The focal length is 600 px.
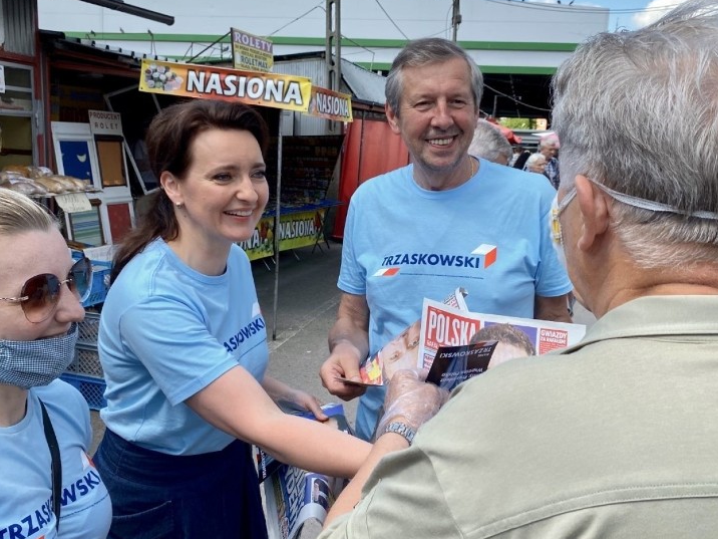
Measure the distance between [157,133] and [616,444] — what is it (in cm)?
174

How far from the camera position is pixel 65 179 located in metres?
5.89

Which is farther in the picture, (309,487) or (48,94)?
(48,94)

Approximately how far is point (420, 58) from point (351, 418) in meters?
3.28

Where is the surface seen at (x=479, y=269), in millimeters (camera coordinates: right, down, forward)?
(417, 0, 2042)

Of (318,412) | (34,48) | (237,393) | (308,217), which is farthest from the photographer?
(308,217)

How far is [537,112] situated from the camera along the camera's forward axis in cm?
3846

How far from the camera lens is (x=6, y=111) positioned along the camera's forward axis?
618 cm

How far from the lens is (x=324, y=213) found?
38.5 ft

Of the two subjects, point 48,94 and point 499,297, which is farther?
point 48,94

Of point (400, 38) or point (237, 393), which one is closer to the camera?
point (237, 393)

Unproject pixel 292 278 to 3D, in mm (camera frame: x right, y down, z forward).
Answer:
(-1091, 147, 9805)

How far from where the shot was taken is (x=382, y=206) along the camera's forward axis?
2.22 m

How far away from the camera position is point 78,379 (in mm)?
4620

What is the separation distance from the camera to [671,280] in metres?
0.79

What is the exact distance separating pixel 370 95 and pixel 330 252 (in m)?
5.47

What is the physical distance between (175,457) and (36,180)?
476 centimetres

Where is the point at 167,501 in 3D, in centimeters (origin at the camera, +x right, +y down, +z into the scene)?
(-58, 71, 183)

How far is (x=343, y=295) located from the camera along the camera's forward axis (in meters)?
2.41

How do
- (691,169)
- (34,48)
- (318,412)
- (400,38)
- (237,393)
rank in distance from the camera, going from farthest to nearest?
(400,38)
(34,48)
(318,412)
(237,393)
(691,169)

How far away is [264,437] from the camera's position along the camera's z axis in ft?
4.90

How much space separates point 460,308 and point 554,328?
0.25 meters

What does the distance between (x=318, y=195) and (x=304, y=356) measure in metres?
6.29
